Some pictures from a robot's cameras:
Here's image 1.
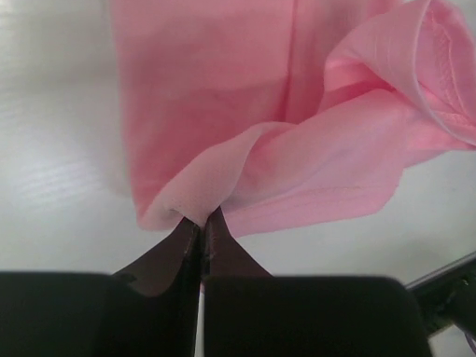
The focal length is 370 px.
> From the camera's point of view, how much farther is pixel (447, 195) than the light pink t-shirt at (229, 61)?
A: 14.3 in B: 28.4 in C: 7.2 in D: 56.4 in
C: 7.2 in
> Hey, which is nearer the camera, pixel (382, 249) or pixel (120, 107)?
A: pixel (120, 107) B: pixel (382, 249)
A: pixel (120, 107)
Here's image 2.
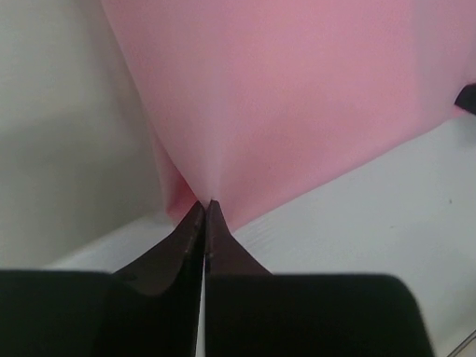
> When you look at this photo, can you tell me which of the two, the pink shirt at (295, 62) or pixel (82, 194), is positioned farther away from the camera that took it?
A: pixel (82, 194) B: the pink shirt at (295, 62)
B: the pink shirt at (295, 62)
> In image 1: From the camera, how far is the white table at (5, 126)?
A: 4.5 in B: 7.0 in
B: 7.0 in
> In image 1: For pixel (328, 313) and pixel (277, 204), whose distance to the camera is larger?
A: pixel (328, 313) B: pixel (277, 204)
B: pixel (277, 204)
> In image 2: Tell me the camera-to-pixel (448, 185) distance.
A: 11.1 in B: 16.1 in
A: 11.1 in
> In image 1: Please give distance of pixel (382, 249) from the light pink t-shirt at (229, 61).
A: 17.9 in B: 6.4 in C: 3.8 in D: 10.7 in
D: 10.7 in
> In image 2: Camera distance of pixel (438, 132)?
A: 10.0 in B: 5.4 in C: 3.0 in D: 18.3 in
A: 10.0 in
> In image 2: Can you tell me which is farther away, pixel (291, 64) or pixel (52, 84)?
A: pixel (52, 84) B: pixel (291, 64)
B: pixel (291, 64)
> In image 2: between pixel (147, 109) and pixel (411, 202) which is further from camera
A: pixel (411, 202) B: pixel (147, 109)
A: pixel (411, 202)
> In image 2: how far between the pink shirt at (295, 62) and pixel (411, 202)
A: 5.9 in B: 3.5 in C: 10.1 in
A: 5.9 in
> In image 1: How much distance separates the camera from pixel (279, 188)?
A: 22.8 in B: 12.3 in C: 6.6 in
C: 6.6 in
